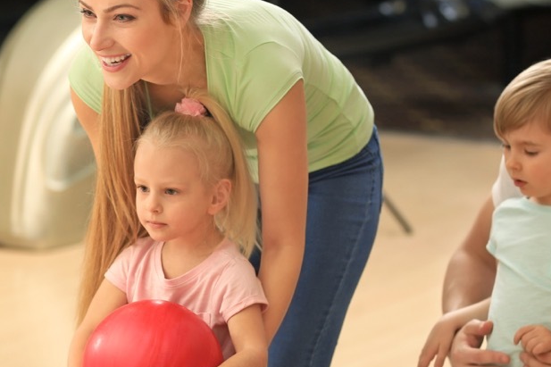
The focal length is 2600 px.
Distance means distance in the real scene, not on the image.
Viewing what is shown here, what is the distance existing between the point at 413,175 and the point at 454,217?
3.84 ft

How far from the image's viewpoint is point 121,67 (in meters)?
3.64

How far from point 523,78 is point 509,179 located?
0.38m

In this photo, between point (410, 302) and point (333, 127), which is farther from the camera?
point (410, 302)

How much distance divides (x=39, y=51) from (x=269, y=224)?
18.6 ft

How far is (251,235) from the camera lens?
388 cm

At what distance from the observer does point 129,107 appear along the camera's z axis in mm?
3841

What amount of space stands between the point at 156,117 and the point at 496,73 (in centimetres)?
1081

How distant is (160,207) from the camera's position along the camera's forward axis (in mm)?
3708

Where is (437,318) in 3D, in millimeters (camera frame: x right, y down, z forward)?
(472, 393, 7590)

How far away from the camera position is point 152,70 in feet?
12.2

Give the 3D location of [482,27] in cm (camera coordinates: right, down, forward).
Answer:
(112, -85, 1411)

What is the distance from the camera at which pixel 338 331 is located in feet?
14.6

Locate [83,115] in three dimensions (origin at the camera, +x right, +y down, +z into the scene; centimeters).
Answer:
(-30, -11, 413)

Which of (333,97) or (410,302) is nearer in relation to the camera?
(333,97)

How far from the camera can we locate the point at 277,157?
3.75 meters

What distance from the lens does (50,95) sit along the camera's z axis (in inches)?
362

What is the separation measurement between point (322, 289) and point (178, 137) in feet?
2.30

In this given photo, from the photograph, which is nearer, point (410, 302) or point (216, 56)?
point (216, 56)

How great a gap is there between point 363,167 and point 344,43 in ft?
31.2

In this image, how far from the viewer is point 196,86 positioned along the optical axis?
3.85 metres
